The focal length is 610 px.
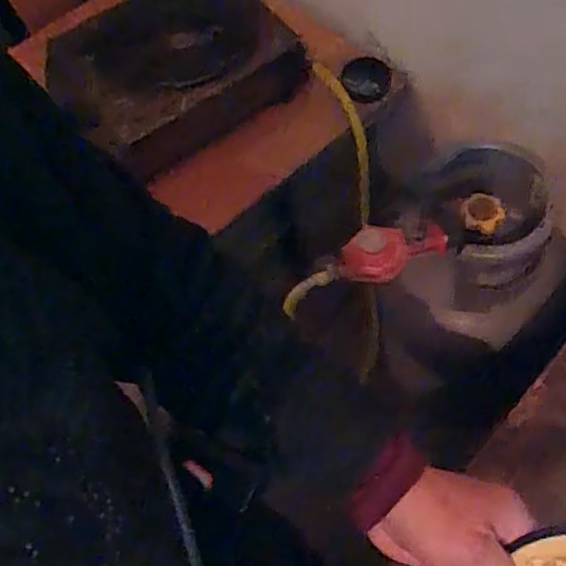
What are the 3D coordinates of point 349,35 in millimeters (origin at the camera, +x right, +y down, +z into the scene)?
(130, -450, 1119)

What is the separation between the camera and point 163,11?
1117 mm

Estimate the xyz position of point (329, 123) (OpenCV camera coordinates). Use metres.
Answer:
(0.091, -0.275, 1.067)

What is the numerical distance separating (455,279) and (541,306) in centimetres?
12.6

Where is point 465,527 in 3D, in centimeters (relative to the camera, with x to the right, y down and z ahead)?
(11.2, 14.8, 34.9)

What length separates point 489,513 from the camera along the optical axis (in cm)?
36.2

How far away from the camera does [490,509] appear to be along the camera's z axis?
36.5 centimetres

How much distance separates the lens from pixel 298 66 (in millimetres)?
1057

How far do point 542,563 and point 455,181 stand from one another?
0.648 m

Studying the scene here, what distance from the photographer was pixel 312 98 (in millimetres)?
1067

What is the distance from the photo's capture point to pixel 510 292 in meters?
0.811

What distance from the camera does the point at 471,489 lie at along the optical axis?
376 millimetres

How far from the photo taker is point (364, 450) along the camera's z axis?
1.259ft

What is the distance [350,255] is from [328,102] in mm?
349

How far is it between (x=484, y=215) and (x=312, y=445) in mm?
518

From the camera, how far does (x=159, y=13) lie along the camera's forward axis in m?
1.123
